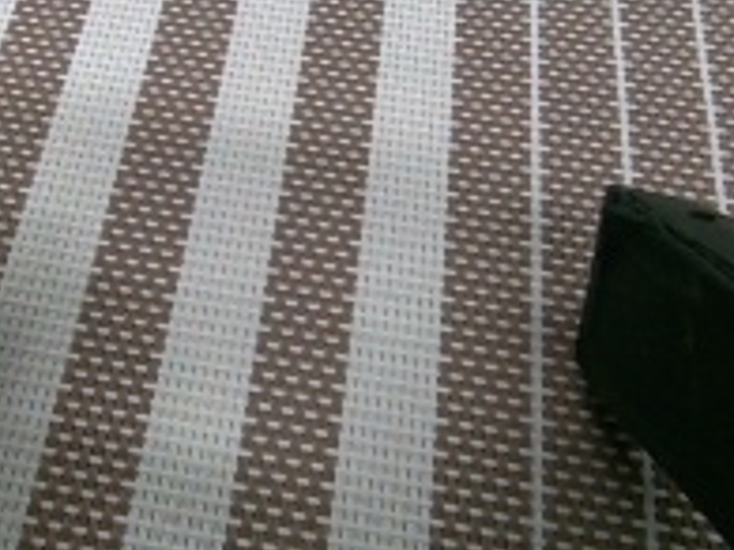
Give me the range from the camera to the spot at pixel [212, 348]. 102 mm
Give me the range from the camera to the spot at pixel [461, 32]. 129 mm
Give me the range from the camera to the spot at pixel [656, 491]. 105 mm
Give me the range from the camera to the spot at pixel [265, 280]. 107 mm
Give me the range from the camera to the spot at pixel [99, 231]. 105 mm
Give me the range from the camera to the spot at pixel [615, 435]. 107 mm
